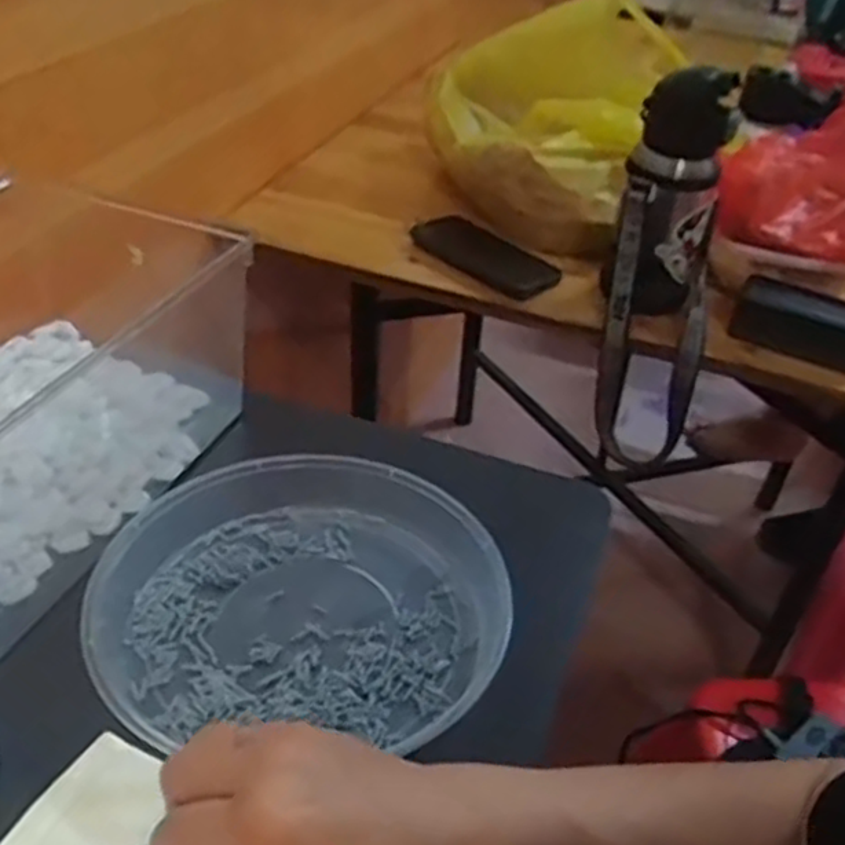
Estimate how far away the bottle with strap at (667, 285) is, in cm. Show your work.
Edge pixels: (691, 67), (628, 469)
Real span ≈ 39.6 cm
Apparent span = √((691 − 628)² + (469 − 67)²) = 407 px
Focal length ≈ 870 px
Depth = focal length × real span / apparent span = 870 × 39.6 / 407 = 84.6 cm
